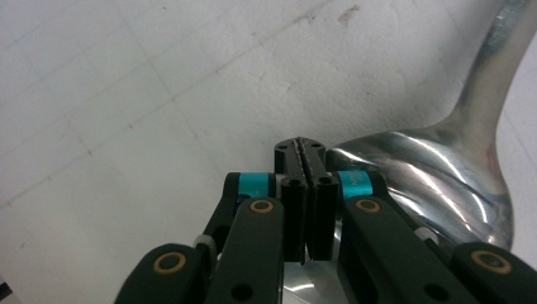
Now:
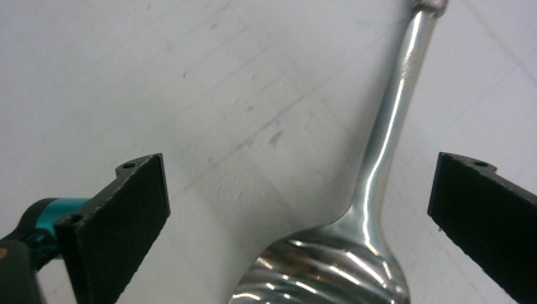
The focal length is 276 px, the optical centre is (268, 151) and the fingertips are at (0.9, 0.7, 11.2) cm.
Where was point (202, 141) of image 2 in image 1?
[246, 5]
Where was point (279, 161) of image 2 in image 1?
[349, 47]
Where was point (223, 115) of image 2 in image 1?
out of view
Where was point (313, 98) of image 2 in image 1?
out of view
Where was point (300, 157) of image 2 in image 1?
[380, 45]
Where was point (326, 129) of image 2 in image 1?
[419, 10]
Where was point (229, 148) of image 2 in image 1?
[283, 21]
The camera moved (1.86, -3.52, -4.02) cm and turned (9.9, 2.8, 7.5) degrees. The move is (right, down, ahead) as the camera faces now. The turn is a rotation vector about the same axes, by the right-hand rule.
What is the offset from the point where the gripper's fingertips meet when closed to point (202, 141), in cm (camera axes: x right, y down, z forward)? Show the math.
In image 1: (246, 5)
Lens distortion: small
With the camera's turn undone = (246, 5) rotated by (-9.9, -2.8, -7.5) degrees = (220, 65)
Disparity in y = 65 - 141 = -76 px
Pixels from centre = 65 - 151 = -86 px
Depth = (focal length × move down - pixels from centre × move ahead) / disparity = (276 × (-3.52) - (-86) × (-4.02)) / (-76) = (-971.52 - 345.72) / (-76) = -1317.24 / (-76) = 17.3 cm
Right of the camera = (x - centre x) × depth / focal length = (202 - 268) × 17.3 / 276 = -4.1 cm
Down from the camera = (y - centre y) × depth / focal length = (141 - 151) × 17.3 / 276 = -0.6 cm
Offset = (right, down, depth) - fingertips = (-4.1, -0.6, 17.3) - (0.9, 0.7, 11.2) = (-5.0, -1.3, 6.1) cm
Would the fingertips close on that exact spot? no
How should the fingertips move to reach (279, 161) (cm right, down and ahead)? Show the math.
In image 1: (349, 47)
Lens distortion: small
With the camera's turn undone = (349, 47) rotated by (-9.9, -2.8, -7.5) degrees = (321, 91)
Disparity in y = 91 - 161 = -70 px
Pixels from centre = 91 - 151 = -60 px
Depth = (focal length × move down - pixels from centre × move ahead) / disparity = (276 × (-3.52) - (-60) × (-4.02)) / (-70) = (-971.52 - 241.2) / (-70) = -1212.72 / (-70) = 17.3 cm
Right of the camera = (x - centre x) × depth / focal length = (279 - 268) × 17.3 / 276 = 0.7 cm
Down from the camera = (y - centre y) × depth / focal length = (161 - 151) × 17.3 / 276 = 0.6 cm
Offset = (right, down, depth) - fingertips = (0.7, 0.6, 17.3) - (0.9, 0.7, 11.2) = (-0.2, -0.1, 6.1) cm
Would the fingertips close on that exact spot? no
